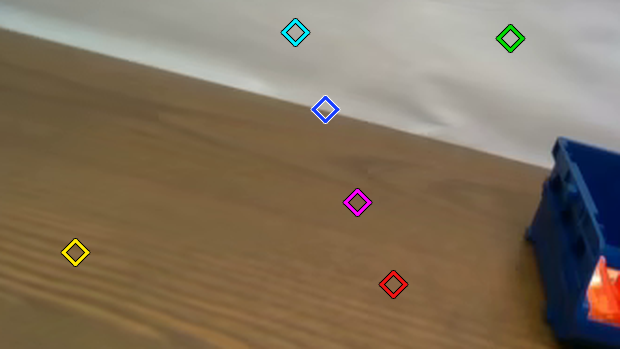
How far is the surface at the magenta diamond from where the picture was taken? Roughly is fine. around 0.48 m
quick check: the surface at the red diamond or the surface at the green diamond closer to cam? the surface at the red diamond
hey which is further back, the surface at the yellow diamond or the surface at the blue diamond the surface at the blue diamond
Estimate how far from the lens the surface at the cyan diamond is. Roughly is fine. around 0.58 m
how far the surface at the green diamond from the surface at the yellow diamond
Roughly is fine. around 0.40 m
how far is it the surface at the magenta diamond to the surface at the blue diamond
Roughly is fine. around 0.16 m
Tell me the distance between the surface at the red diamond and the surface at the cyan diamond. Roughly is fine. around 0.28 m
